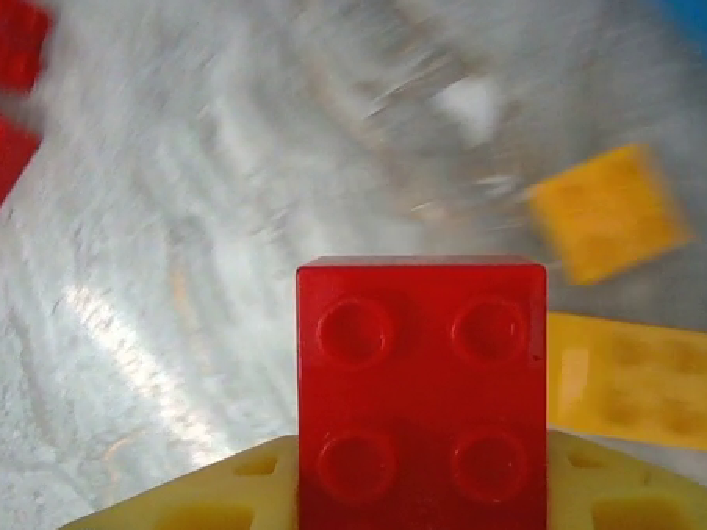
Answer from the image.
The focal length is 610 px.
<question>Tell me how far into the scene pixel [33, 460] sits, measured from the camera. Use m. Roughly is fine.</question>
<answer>0.21 m.</answer>
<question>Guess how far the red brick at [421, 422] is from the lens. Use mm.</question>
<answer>75 mm.</answer>
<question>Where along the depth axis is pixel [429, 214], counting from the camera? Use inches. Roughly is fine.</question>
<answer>8 in.</answer>
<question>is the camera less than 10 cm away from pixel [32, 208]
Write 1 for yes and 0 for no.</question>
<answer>0</answer>
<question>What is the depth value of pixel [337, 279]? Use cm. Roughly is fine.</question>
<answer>8 cm.</answer>
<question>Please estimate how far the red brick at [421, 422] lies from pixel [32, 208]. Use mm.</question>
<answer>188 mm.</answer>
